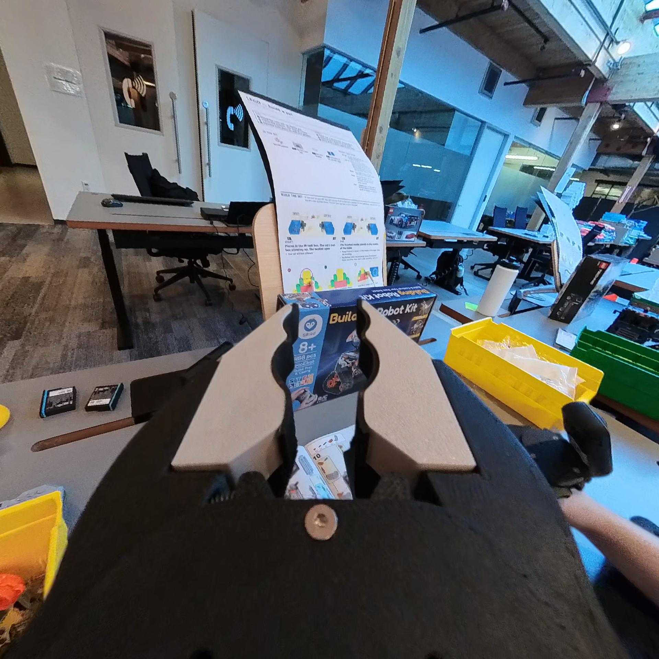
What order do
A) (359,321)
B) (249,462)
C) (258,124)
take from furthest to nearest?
(258,124)
(359,321)
(249,462)

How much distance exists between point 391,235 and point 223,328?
152.2 cm

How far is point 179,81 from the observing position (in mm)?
3318

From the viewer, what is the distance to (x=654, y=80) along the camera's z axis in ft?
14.05

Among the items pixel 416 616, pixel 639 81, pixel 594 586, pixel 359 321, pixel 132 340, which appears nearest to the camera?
pixel 416 616

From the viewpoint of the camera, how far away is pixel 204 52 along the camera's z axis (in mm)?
3278

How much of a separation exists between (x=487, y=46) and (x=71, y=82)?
590.1 cm

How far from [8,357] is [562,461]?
7.403ft

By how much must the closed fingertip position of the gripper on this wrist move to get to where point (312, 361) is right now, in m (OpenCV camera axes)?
(-0.029, 0.069, 0.319)

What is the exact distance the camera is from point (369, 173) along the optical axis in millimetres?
609

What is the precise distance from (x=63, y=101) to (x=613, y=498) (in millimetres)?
4955

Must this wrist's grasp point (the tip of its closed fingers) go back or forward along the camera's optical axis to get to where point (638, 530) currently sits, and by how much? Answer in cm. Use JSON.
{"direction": "forward", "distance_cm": 17.9}

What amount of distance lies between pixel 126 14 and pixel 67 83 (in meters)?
0.95

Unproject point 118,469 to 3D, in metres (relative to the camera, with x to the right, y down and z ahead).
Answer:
(-0.048, 0.032, 0.063)

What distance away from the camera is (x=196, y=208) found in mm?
1798

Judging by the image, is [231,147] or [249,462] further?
[231,147]

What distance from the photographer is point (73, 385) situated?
1.625 feet

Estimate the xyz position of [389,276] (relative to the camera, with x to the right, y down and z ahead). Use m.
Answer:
(0.619, -0.547, 2.872)

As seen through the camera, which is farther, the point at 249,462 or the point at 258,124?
the point at 258,124

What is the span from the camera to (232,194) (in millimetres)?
4192

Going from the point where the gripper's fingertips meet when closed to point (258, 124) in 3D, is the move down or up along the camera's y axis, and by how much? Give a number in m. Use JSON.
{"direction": "up", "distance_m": 0.333}

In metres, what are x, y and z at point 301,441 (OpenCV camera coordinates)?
(-0.047, 0.192, 0.475)

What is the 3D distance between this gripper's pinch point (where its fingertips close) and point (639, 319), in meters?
1.38

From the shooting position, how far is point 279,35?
359.9 cm

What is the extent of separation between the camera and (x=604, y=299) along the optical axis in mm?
1544

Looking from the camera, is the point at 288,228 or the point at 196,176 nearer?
the point at 288,228

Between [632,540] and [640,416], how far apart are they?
539 mm
